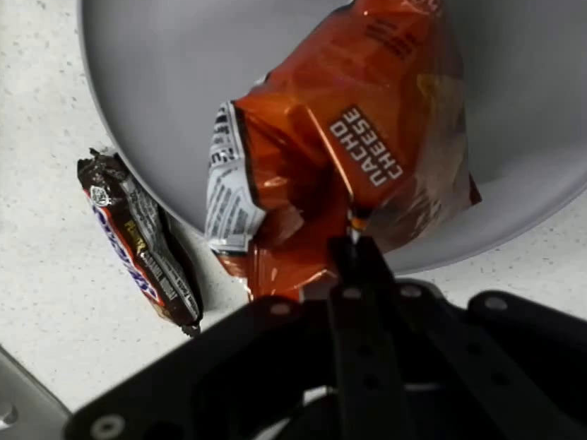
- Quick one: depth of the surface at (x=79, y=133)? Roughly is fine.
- 271 mm
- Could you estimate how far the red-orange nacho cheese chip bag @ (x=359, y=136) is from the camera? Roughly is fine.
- 140 mm
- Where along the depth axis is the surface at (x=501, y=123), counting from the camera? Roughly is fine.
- 268 mm
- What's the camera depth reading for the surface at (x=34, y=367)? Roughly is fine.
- 401 mm
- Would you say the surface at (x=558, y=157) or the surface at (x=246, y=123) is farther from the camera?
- the surface at (x=558, y=157)
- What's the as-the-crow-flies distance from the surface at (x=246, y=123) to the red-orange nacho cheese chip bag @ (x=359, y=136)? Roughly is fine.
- 31 mm
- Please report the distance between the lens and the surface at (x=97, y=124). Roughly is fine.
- 268 mm
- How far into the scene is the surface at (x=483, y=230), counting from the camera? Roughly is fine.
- 306 mm
